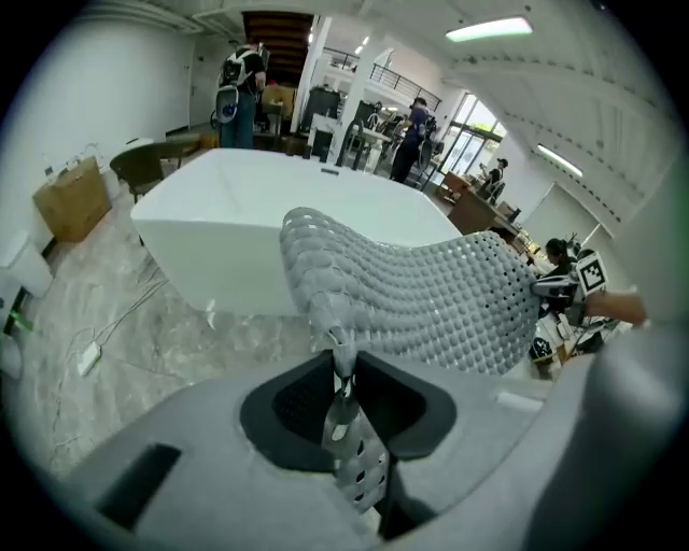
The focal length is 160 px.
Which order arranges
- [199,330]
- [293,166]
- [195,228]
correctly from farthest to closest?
[293,166] → [199,330] → [195,228]

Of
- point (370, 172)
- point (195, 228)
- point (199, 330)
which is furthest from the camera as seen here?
point (370, 172)

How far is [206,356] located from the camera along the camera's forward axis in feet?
1.876

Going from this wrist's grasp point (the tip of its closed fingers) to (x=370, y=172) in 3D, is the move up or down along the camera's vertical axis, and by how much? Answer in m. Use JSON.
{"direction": "up", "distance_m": 0.690}

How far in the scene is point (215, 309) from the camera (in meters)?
0.690

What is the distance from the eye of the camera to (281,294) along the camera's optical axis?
2.242 ft

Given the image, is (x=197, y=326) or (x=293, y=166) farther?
(x=293, y=166)

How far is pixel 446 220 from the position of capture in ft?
2.916

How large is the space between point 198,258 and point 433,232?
115.6 cm

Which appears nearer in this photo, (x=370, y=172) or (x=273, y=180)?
(x=273, y=180)

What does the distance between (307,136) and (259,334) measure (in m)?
3.204

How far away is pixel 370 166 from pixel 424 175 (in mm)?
3157

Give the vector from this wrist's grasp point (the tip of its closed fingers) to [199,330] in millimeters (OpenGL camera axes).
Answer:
(-719, -242, -518)

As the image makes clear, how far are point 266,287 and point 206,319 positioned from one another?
0.428 metres

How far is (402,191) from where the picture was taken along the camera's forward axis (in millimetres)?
1028

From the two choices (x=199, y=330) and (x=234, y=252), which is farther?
(x=199, y=330)

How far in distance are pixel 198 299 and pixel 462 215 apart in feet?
7.302

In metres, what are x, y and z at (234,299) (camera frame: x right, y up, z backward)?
(-0.490, -0.127, -0.651)

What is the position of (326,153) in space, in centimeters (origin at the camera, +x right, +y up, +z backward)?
(-24.3, 186.8, -221.2)

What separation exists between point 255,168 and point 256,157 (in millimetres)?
84

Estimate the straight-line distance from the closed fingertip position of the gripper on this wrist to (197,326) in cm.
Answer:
93.4

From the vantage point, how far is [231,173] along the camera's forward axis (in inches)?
25.93

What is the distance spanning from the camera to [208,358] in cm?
57.1

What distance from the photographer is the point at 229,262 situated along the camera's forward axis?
1.618 feet

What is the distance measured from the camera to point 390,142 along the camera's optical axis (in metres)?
2.395

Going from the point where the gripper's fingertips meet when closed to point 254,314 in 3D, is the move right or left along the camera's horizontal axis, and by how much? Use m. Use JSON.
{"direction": "left", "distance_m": 0.473}

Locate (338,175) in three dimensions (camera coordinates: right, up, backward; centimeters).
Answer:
(-2.1, 56.9, -87.7)
